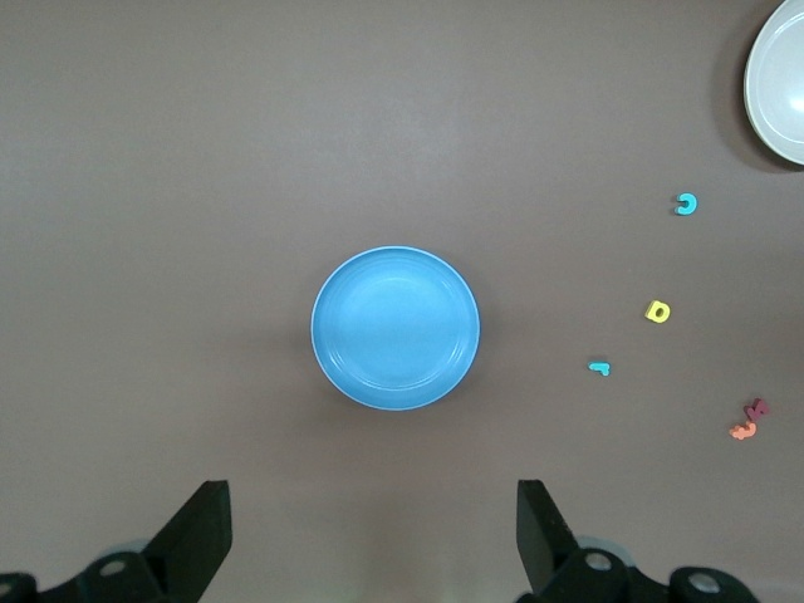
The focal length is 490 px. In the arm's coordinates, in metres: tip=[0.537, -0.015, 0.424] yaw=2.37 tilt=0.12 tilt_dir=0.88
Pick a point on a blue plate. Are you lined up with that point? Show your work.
Blue plate: pixel (395, 327)
Spot straight below the gripper: (393, 285)
Error right in the picture ~ 0.001 m
Error up in the picture ~ -0.052 m
Picture right, in the arm's axes = (cos(yaw), sin(yaw)) = (cos(2.37), sin(2.37)) = (-0.717, 0.697)
Picture up, in the arm's axes = (-sin(yaw), cos(yaw)) = (-0.697, -0.717)
Move = error right * picture right + error up * picture up = 0.001 * (-0.717, 0.697) + (-0.052) * (-0.697, -0.717) = (0.036, 0.038) m
New position = tip + move = (0.537, -0.015) + (0.036, 0.038) = (0.573, 0.023) m
Length of the move = sqrt(0.036**2 + 0.038**2) = 0.052 m
Lined up (within 0.02 m)? 0.052 >= 0.02, so no
